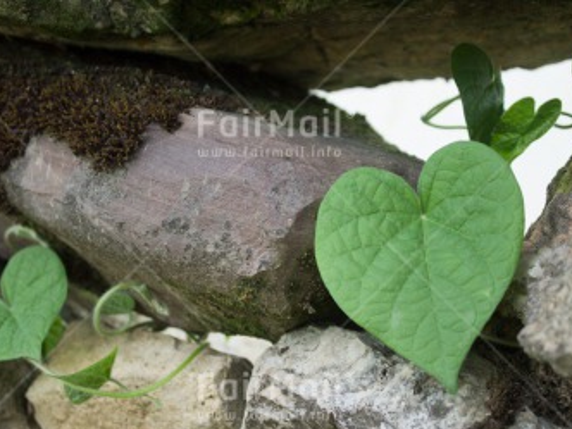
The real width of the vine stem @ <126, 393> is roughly 0.3 cm.
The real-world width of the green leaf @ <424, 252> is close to 8.3 cm.
